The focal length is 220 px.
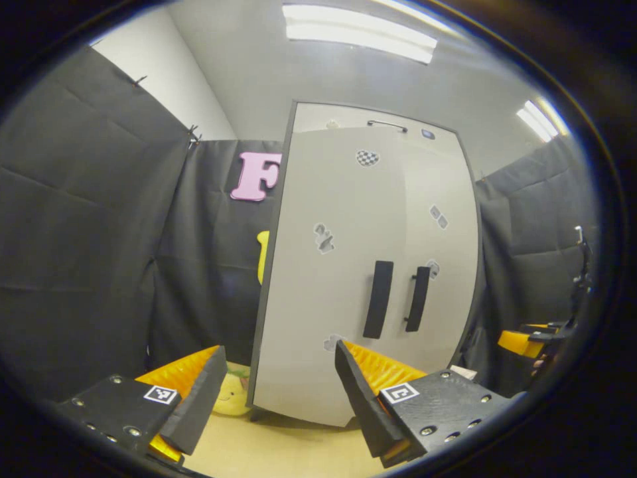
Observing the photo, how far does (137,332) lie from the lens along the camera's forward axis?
27.50 inches

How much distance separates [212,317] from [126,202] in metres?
0.815

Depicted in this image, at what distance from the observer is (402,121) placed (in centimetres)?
55.3

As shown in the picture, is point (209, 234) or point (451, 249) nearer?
point (451, 249)

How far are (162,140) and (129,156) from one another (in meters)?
0.313

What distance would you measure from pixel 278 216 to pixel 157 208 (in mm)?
939

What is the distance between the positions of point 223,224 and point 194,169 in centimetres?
49.4

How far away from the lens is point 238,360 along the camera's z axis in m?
0.935

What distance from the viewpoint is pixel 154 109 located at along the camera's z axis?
69.9cm

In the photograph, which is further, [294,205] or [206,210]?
[206,210]

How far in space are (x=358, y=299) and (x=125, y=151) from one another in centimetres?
117.8

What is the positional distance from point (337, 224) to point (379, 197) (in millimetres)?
119

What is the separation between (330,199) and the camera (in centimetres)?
46.6

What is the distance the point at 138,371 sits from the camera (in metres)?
0.609

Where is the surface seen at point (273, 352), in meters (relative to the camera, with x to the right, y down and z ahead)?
(-0.093, 0.295, 0.413)

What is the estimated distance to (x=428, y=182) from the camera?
0.491 metres

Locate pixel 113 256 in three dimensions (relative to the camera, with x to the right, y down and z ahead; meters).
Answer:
(-0.905, 0.089, 0.609)

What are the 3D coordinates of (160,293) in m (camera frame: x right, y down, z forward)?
(-0.870, 0.351, 0.905)

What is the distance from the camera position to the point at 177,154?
3.468ft

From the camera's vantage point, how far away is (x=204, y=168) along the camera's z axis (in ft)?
3.799

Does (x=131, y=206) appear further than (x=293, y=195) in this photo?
Yes
